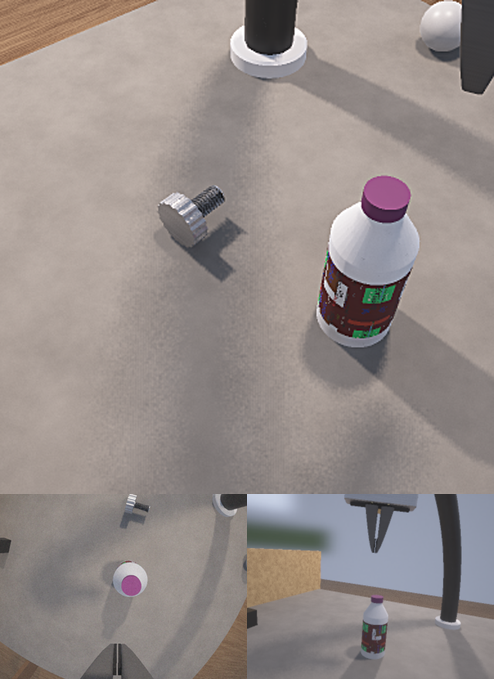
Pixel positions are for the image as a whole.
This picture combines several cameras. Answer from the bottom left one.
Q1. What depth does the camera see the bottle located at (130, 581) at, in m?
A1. Close to 0.204 m.

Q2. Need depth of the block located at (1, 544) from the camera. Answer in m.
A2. I'd estimate 0.290 m.

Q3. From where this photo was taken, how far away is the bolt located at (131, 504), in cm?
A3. It's 27.0 cm away.

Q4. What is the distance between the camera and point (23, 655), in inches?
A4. Close to 17.1 in.

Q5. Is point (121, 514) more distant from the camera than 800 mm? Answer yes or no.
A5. no

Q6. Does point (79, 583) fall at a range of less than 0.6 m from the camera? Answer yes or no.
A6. yes

